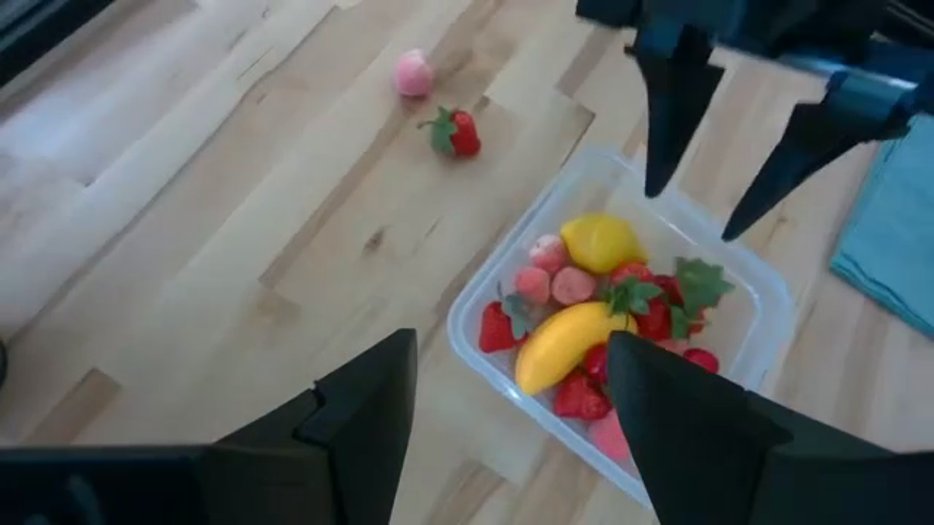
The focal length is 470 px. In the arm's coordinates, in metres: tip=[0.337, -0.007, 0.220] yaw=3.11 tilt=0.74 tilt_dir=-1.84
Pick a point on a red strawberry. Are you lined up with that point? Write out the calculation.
Red strawberry: at (581, 403)
Where the gripper would land if lowered straight down: (421, 413)
Error right in the image ≈ 0.097 m
Error up in the image ≈ 0.004 m
Image right, in the arm's axes = (cos(yaw), sin(yaw)) = (cos(3.11), sin(3.11)) = (-1.000, 0.032)
Image up, in the arm's axes = (-sin(yaw), cos(yaw)) = (-0.032, -1.000)
Move = error right * image right + error up * image up = 0.097 * (-1.000, 0.032) + 0.004 * (-0.032, -1.000) = (-0.097, -0.001) m
Goal = tip + move = (0.337, -0.007) + (-0.097, -0.001) = (0.240, -0.008) m
Distance to move = sqrt((-0.097)^2 + (-0.001)^2) = 0.097 m
Lined up (within 0.02 m)? 0.097 >= 0.02, so no
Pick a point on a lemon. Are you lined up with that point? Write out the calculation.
Lemon: at (599, 235)
Where the gripper would land if lowered straight down: (421, 413)
Error right in the image ≈ 0.112 m
Error up in the image ≈ 0.114 m
Image right, in the arm's axes = (cos(yaw), sin(yaw)) = (cos(3.11), sin(3.11)) = (-1.000, 0.032)
Image up, in the arm's axes = (-sin(yaw), cos(yaw)) = (-0.032, -1.000)
Move = error right * image right + error up * image up = 0.112 * (-1.000, 0.032) + 0.114 * (-0.032, -1.000) = (-0.116, -0.110) m
Goal = tip + move = (0.337, -0.007) + (-0.116, -0.110) = (0.221, -0.117) m
Distance to move = sqrt((-0.116)^2 + (-0.110)^2) = 0.160 m
Lined up (within 0.02 m)? 0.160 >= 0.02, so no
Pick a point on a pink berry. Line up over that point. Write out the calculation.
Pink berry: at (575, 283)
Where the gripper would land if lowered straight down: (421, 413)
Error right in the image ≈ 0.098 m
Error up in the image ≈ 0.082 m
Image right, in the arm's axes = (cos(yaw), sin(yaw)) = (cos(3.11), sin(3.11)) = (-1.000, 0.032)
Image up, in the arm's axes = (-sin(yaw), cos(yaw)) = (-0.032, -1.000)
Move = error right * image right + error up * image up = 0.098 * (-1.000, 0.032) + 0.082 * (-0.032, -1.000) = (-0.101, -0.079) m
Goal = tip + move = (0.337, -0.007) + (-0.101, -0.079) = (0.236, -0.086) m
Distance to move = sqrt((-0.101)^2 + (-0.079)^2) = 0.128 m
Lined up before the move (within 0.02 m)? 0.128 >= 0.02, so no
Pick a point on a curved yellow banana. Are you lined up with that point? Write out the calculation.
Curved yellow banana: at (578, 327)
Where the gripper would land if lowered straight down: (421, 413)
Error right in the image ≈ 0.094 m
Error up in the image ≈ 0.050 m
Image right, in the arm's axes = (cos(yaw), sin(yaw)) = (cos(3.11), sin(3.11)) = (-1.000, 0.032)
Image up, in the arm's axes = (-sin(yaw), cos(yaw)) = (-0.032, -1.000)
Move = error right * image right + error up * image up = 0.094 * (-1.000, 0.032) + 0.050 * (-0.032, -1.000) = (-0.096, -0.047) m
Goal = tip + move = (0.337, -0.007) + (-0.096, -0.047) = (0.241, -0.054) m
Distance to move = sqrt((-0.096)^2 + (-0.047)^2) = 0.107 m
Lined up (within 0.02 m)? 0.107 >= 0.02, so no
